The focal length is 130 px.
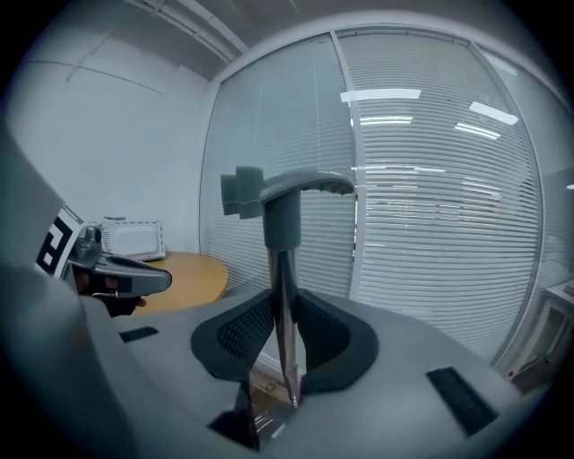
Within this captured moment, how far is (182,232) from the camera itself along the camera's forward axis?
2.920ft

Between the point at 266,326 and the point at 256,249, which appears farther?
the point at 256,249

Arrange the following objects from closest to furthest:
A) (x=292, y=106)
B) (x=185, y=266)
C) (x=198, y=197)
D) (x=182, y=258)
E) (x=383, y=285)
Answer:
(x=383, y=285)
(x=292, y=106)
(x=185, y=266)
(x=182, y=258)
(x=198, y=197)

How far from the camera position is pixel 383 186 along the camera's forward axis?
0.405 metres

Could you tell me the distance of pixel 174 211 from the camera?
33.85 inches

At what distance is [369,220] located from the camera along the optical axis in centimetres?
43.3

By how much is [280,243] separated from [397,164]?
1.770 ft

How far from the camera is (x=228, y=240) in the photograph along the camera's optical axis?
76.6 centimetres

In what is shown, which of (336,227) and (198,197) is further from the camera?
(198,197)

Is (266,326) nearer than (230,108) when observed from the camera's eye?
Yes

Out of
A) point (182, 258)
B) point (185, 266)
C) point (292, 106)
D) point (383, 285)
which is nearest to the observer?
point (383, 285)

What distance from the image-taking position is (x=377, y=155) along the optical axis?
405mm

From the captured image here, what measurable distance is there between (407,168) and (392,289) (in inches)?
17.18

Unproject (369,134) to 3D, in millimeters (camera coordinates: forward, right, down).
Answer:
(409, 306, -355)

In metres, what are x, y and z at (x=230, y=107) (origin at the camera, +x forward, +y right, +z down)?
(0.764, -0.430, -0.895)

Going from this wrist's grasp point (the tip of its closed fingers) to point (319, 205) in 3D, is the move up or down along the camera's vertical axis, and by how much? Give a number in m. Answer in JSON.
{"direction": "up", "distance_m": 0.136}

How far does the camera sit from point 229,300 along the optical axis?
78 millimetres

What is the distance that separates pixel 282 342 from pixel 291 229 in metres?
0.112

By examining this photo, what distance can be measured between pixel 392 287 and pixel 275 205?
0.550 m

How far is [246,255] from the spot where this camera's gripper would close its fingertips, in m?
0.643

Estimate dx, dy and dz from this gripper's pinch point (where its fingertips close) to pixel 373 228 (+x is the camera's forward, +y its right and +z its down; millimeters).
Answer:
(321, 304, -49)

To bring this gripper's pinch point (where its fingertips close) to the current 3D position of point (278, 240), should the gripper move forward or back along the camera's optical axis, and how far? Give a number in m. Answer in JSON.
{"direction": "back", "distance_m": 0.024}

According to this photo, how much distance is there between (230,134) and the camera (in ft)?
2.461

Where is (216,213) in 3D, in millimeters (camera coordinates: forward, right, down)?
(816, -469, -86)

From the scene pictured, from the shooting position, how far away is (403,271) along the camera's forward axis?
1.244 ft

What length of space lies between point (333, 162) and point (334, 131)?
0.144m

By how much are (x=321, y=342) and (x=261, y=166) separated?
70.2 cm
